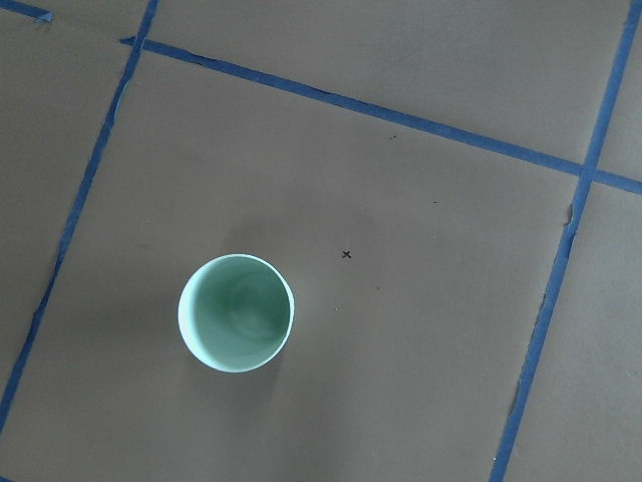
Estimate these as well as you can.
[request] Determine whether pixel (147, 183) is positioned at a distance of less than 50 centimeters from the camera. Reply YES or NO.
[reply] YES
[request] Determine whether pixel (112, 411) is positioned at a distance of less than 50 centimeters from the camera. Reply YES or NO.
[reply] YES
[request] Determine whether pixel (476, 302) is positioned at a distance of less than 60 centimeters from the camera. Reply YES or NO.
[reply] YES
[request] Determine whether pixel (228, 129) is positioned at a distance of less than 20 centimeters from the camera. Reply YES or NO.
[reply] NO
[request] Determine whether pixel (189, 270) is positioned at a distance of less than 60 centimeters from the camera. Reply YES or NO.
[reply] YES
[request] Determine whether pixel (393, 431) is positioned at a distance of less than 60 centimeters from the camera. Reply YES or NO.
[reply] YES
